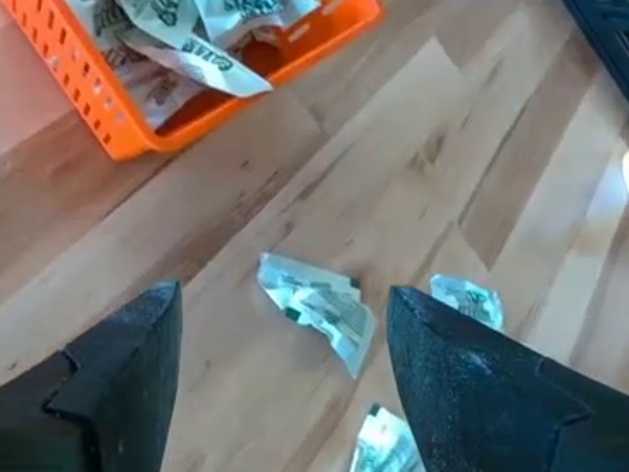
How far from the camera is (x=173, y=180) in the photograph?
0.25 meters

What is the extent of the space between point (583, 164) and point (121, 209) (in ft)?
1.31

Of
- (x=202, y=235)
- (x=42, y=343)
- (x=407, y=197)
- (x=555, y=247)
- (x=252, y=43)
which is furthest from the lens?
(x=555, y=247)

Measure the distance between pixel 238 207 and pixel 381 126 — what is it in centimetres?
12.1

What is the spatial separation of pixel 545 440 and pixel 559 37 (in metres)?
0.54

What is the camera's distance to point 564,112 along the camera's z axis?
492 millimetres

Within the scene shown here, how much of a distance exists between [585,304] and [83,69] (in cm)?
38.3

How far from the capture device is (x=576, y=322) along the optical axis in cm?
41.9

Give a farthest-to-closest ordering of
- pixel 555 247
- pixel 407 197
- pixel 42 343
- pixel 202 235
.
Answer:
1. pixel 555 247
2. pixel 407 197
3. pixel 202 235
4. pixel 42 343

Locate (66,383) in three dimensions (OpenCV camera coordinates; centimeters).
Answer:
(-3.0, 1.8, 6.4)

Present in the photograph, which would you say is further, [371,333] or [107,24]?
[371,333]

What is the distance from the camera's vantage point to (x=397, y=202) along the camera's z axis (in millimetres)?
336

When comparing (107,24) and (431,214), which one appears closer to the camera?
(107,24)

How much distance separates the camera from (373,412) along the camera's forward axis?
285 mm

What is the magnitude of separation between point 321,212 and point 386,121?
0.287 feet

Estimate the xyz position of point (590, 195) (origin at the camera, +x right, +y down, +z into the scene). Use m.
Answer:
(0.220, -0.033, 0.481)

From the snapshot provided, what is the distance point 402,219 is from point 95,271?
0.18 metres

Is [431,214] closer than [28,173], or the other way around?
[28,173]

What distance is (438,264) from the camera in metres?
0.34

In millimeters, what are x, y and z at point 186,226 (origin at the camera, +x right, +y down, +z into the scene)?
(-58, -4, 246)

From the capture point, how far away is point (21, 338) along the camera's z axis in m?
0.19

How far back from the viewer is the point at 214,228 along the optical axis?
0.835 ft

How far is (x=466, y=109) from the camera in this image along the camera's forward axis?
0.40m
